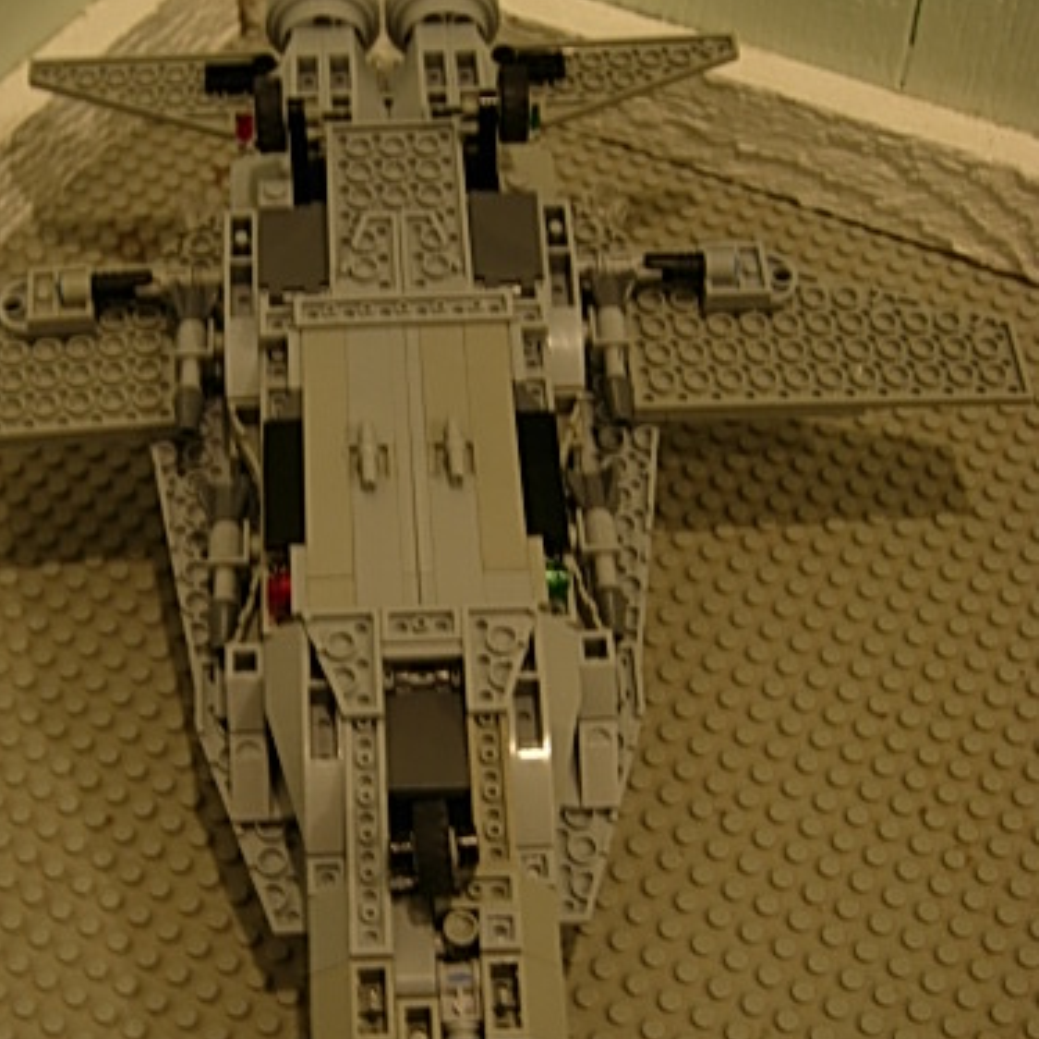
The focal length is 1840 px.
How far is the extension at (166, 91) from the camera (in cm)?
50.0
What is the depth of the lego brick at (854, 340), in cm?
44.3
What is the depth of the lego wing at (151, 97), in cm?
50.0
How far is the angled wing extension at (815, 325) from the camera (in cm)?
44.0
